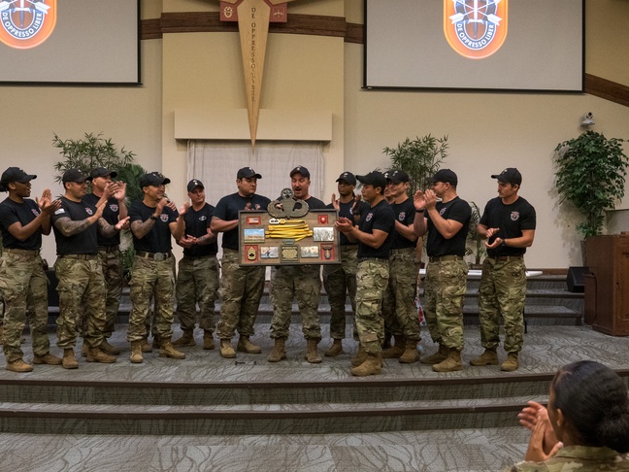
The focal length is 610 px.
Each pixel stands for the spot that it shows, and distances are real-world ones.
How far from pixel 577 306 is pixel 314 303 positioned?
444 centimetres

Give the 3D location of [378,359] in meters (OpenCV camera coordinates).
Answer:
(0.51, 1.01, 5.02)

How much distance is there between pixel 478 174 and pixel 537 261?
1753 millimetres

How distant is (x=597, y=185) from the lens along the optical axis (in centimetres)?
985

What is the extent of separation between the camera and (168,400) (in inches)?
178

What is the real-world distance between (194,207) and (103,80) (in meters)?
4.72

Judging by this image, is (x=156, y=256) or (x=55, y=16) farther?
(x=55, y=16)

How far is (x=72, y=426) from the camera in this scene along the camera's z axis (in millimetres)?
4212

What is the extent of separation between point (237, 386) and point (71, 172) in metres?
2.28

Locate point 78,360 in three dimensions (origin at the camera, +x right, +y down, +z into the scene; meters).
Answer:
(-2.07, 1.09, 5.24)

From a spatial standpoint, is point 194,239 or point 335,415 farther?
point 194,239

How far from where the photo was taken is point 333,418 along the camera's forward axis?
4.35 m

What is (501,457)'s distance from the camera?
12.8 ft

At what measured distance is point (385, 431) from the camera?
440 centimetres

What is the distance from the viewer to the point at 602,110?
10.4 m

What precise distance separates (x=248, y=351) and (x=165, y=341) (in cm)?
77

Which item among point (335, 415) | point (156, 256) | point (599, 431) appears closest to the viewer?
point (599, 431)

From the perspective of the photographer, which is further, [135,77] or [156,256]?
[135,77]

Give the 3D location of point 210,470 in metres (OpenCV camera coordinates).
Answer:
(-0.62, 1.39, 3.59)

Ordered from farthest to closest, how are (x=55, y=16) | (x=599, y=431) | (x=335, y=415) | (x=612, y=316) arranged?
(x=55, y=16)
(x=612, y=316)
(x=335, y=415)
(x=599, y=431)

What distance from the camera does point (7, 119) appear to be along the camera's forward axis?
9260 mm

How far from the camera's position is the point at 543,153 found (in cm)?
1025

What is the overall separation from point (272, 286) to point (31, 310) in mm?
2073
